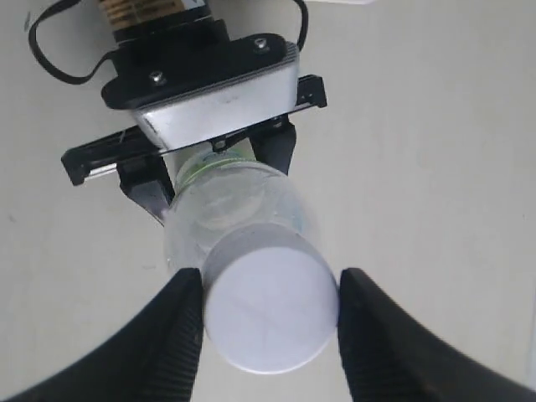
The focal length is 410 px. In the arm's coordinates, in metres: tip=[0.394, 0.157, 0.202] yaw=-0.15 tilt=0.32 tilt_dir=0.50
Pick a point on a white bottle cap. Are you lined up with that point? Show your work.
White bottle cap: pixel (268, 302)
Going straight down, the gripper lands at: (193, 180)
Gap right in the picture ≈ -0.006 m, ignoring height (the point only appears right of the landing spot because of the viewpoint)
Gap up in the picture ≈ 0.009 m, ignoring height (the point only appears below the landing spot because of the viewpoint)
Picture right, in the arm's axes = (cos(yaw), sin(yaw)) = (cos(-0.15), sin(-0.15)) = (0.989, -0.149)
Picture up, in the arm's axes = (-sin(yaw), cos(yaw)) = (0.149, 0.989)
Move = gap right * picture right + gap up * picture up = -0.006 * (0.989, -0.149) + 0.009 * (0.149, 0.989) = (-0.005, 0.010) m
New position = tip + move = (0.394, 0.157) + (-0.005, 0.010) = (0.389, 0.167) m
Distance to move = sqrt((-0.005)^2 + 0.010^2) = 0.011 m
Lined up (within 0.02 m)? 0.011 < 0.02, so yes
